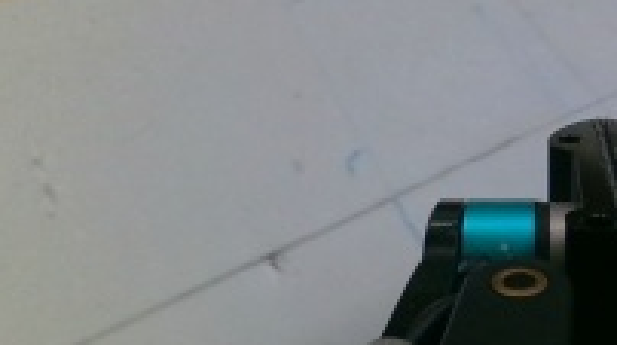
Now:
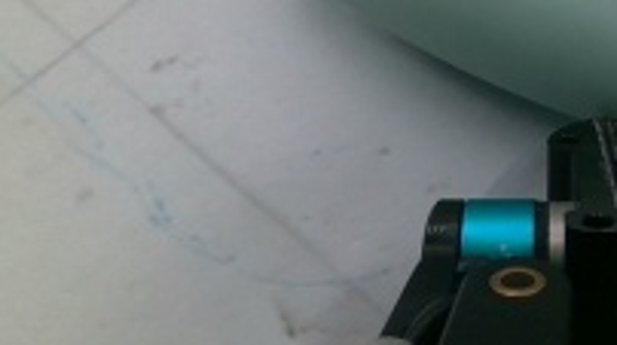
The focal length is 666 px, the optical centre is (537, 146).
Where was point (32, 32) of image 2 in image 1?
[572, 85]
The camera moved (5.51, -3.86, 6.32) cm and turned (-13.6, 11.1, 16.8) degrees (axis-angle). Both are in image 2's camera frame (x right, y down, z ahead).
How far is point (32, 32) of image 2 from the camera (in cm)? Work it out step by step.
In image 1: (572, 85)
Lens distortion: too large to triangulate
Depth: about 12.2 cm
